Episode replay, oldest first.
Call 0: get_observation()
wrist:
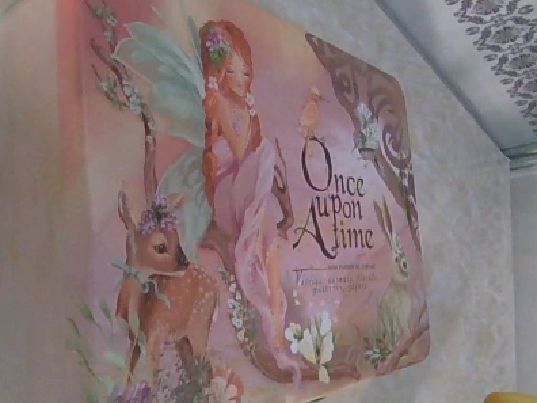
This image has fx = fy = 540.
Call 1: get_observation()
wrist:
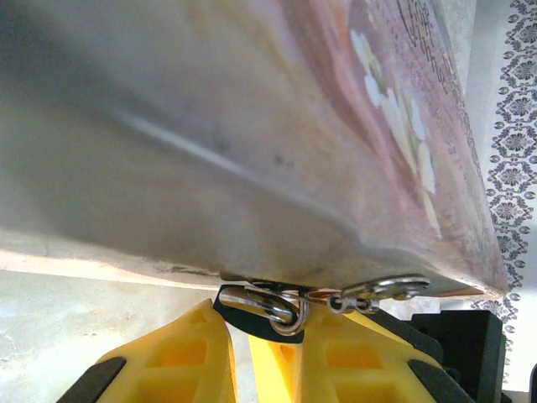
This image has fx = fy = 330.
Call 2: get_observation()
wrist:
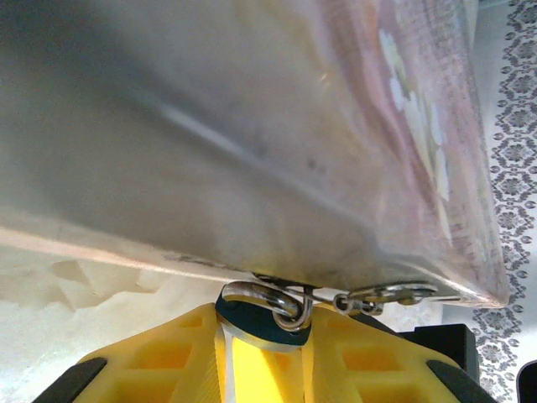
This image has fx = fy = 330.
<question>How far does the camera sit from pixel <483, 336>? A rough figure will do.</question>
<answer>~586 millimeters</answer>
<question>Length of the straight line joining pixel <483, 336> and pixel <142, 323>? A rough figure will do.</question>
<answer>~653 millimeters</answer>
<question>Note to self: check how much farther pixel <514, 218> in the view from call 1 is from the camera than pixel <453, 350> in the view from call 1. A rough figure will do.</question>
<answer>~424 millimeters</answer>
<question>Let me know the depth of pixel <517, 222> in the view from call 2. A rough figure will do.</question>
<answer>~564 millimeters</answer>
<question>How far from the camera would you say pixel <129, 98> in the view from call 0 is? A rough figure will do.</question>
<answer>~179 millimeters</answer>
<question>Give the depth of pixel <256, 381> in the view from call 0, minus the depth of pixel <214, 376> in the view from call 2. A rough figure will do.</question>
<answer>141 millimeters</answer>
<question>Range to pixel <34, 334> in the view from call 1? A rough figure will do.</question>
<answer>~133 millimeters</answer>
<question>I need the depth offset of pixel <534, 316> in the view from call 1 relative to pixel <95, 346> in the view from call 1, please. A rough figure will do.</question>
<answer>~400 millimeters</answer>
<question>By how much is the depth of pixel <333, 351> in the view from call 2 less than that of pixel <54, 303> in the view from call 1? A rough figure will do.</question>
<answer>70 millimeters</answer>
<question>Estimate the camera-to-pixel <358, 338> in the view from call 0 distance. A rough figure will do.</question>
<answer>~273 millimeters</answer>
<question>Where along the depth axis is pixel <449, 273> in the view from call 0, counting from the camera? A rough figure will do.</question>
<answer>~602 millimeters</answer>
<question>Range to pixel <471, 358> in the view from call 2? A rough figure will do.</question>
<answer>~137 millimeters</answer>
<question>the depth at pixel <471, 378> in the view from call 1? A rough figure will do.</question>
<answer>~129 millimeters</answer>
